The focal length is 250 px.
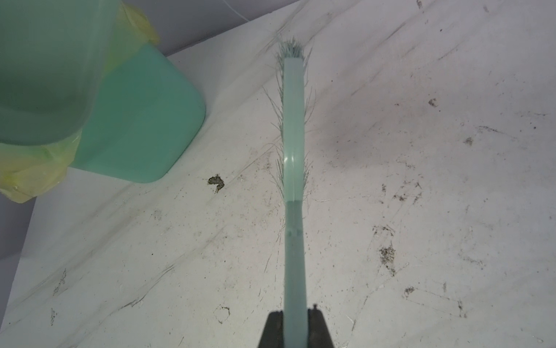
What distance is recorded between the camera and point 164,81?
1.145ft

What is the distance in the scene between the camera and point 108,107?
0.30 metres

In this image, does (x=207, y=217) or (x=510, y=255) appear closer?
(x=510, y=255)

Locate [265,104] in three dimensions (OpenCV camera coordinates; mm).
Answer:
(-17, -99, 379)

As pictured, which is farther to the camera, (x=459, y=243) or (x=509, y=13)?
(x=509, y=13)

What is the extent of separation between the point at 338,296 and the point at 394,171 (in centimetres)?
14.3

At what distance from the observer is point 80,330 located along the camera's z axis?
42.0 centimetres

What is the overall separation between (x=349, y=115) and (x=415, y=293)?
0.20 meters

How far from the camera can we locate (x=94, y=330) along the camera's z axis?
1.334 feet

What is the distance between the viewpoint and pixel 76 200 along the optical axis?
53.1cm

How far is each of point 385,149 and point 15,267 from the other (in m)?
0.79

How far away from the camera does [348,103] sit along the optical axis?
1.045 ft

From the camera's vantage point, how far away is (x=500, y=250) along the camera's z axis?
0.21 m

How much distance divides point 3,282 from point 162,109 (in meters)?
0.57

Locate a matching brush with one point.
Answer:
(293,122)

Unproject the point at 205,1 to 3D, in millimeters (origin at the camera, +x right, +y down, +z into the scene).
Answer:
(-125, -282, 449)

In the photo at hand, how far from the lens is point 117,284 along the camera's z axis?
1.354 feet

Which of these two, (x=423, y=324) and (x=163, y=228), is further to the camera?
(x=163, y=228)
